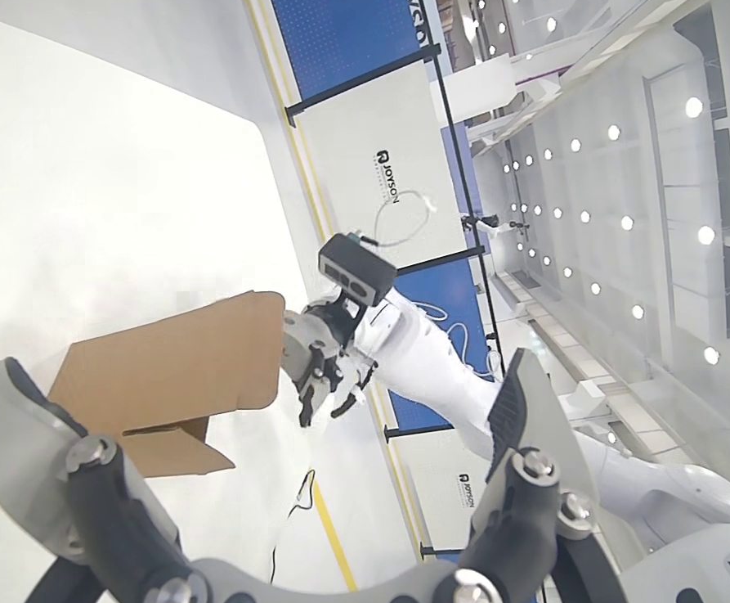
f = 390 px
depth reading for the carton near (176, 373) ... 0.217 m
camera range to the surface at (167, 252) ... 0.401 m
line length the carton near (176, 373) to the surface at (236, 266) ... 0.345 m
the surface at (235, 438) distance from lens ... 0.444 m
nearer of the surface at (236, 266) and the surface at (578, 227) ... The surface at (236, 266)
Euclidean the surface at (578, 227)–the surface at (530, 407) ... 7.570 m
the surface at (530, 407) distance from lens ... 0.102 m
